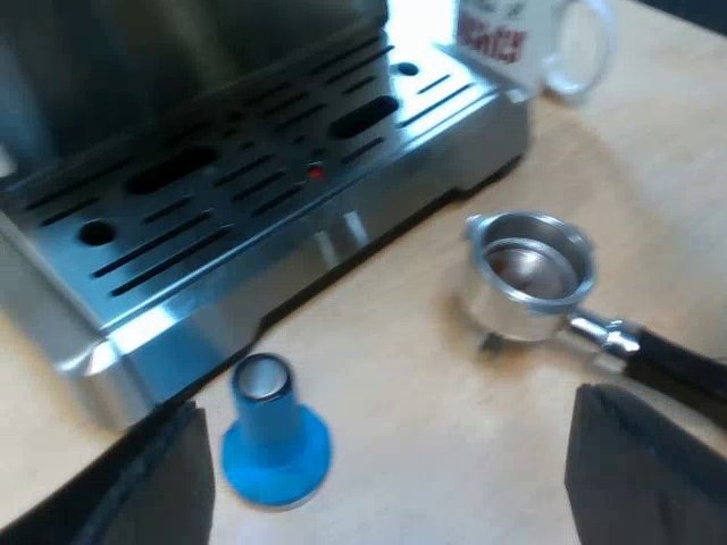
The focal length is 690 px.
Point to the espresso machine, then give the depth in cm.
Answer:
[261,193], 36.0 cm

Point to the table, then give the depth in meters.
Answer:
(432, 397), 0.347 meters

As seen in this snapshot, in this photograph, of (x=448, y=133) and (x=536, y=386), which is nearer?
(x=536, y=386)

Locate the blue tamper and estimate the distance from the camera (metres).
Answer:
(273, 437), 0.281 metres

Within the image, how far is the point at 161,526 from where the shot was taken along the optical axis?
95 millimetres

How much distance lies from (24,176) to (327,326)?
173 millimetres

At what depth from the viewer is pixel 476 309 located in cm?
32.7

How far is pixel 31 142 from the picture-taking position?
13.68 inches

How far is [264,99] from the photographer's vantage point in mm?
416

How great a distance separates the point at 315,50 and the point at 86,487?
408 mm

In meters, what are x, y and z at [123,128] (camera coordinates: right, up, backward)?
(-0.138, 0.089, -0.383)

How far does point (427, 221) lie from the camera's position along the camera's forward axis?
1.417 feet

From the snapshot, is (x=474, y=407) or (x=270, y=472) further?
(x=474, y=407)

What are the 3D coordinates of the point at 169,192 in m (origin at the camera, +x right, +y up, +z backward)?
(-0.105, 0.050, -0.357)

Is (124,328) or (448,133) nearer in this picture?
(124,328)

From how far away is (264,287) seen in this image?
13.26 inches

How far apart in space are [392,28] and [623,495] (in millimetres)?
433

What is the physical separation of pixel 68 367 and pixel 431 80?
273 millimetres

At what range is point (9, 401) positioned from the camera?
1.107 feet

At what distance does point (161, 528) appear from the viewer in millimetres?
95

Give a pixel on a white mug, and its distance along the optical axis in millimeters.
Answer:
(534,40), 485 millimeters
